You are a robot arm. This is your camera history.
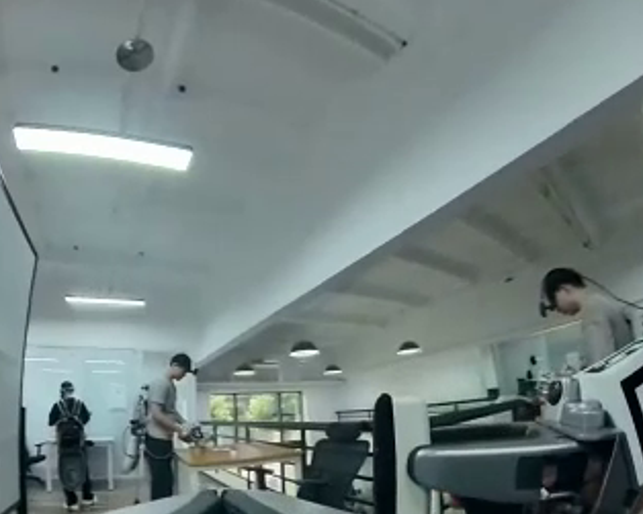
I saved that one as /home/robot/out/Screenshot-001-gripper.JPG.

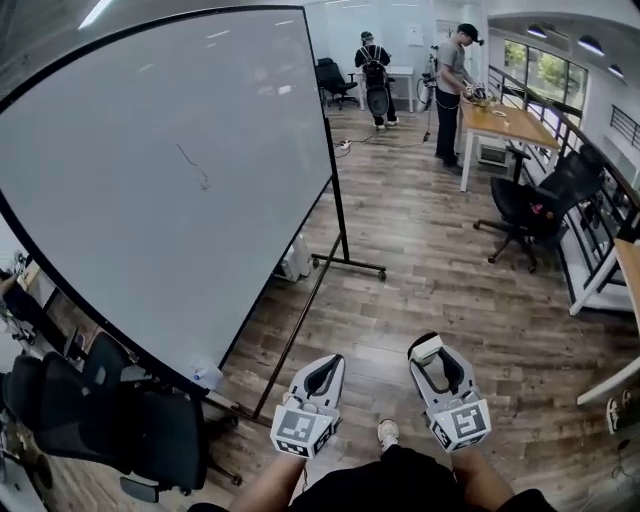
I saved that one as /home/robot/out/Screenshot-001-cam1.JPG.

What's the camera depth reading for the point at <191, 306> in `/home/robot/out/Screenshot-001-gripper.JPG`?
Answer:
About 5.89 meters
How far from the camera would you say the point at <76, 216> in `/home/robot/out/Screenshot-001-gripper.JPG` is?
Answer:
About 3.30 meters
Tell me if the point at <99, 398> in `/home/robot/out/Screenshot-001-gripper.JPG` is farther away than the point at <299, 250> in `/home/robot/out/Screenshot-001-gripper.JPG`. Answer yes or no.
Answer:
Yes
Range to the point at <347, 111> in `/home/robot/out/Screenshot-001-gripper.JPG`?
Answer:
About 2.98 meters
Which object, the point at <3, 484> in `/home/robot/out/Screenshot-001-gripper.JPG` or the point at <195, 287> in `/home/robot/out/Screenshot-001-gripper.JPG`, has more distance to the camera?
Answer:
The point at <195, 287> in `/home/robot/out/Screenshot-001-gripper.JPG`
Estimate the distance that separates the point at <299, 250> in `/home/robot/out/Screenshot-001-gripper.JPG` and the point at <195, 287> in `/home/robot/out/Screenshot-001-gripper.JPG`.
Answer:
About 3.49 meters
